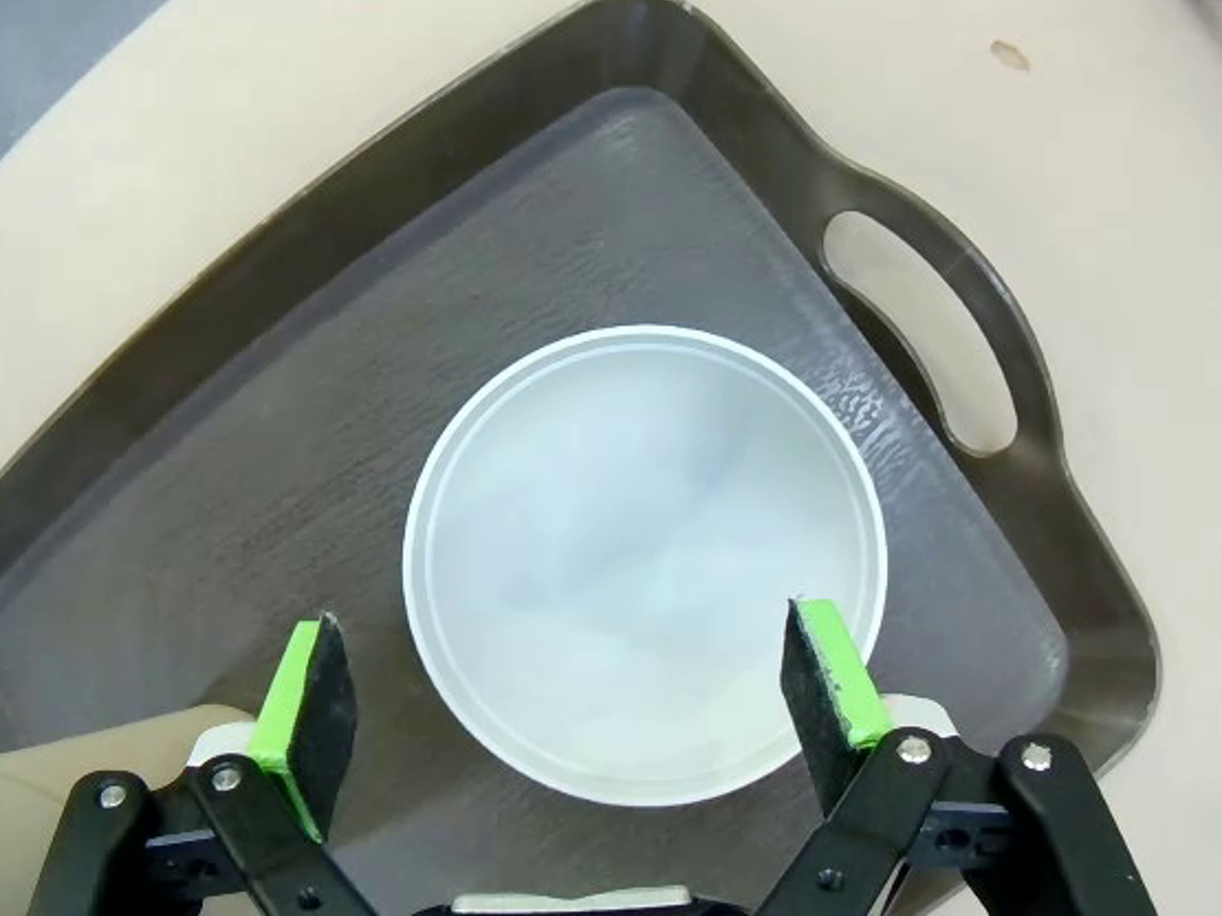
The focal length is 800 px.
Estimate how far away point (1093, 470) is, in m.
0.23
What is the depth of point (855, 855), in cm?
7.6
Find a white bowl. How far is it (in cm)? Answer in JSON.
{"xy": [639, 540], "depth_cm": 22.6}
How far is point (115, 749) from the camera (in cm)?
16.3
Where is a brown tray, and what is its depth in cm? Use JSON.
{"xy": [994, 311], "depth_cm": 20.3}
